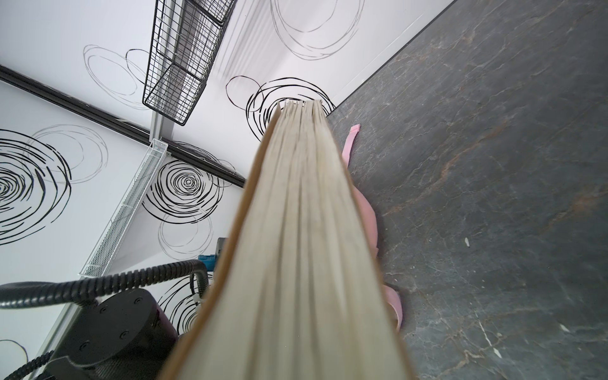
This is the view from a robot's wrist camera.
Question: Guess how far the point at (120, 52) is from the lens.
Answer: 0.582 meters.

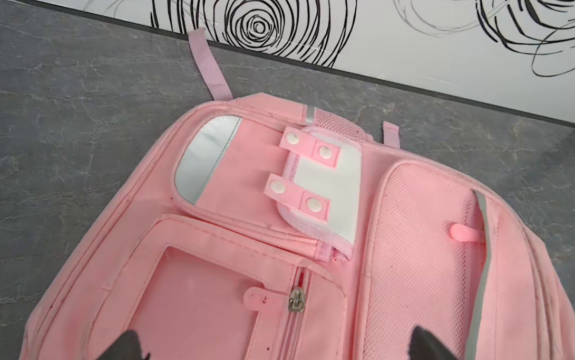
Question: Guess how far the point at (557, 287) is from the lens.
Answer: 0.334 meters.

